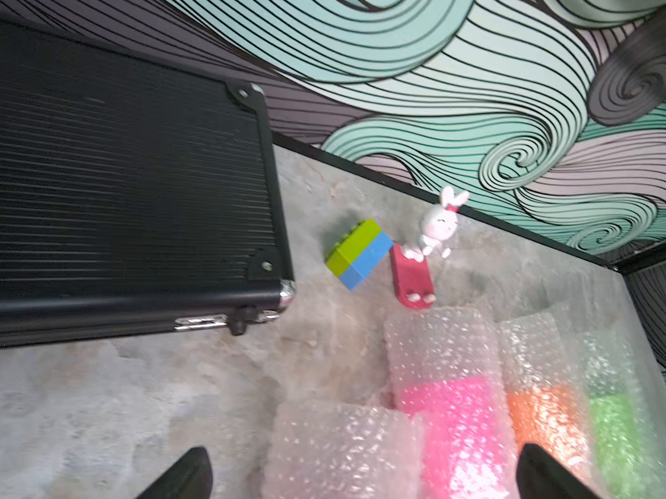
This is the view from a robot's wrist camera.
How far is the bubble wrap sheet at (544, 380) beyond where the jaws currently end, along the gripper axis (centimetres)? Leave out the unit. 17.2
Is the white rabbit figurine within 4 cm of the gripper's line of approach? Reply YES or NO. NO
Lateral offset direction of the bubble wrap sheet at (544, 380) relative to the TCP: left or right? right
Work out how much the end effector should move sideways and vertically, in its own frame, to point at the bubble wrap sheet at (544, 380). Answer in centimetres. right: 17.8; down: 14.2
